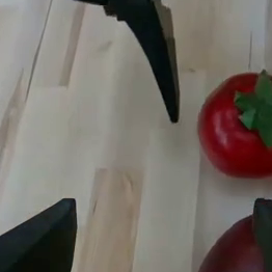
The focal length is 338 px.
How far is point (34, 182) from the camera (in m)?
0.300
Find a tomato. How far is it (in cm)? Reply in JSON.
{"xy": [255, 125], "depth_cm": 19.5}
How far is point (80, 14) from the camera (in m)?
0.351
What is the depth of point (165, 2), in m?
0.323
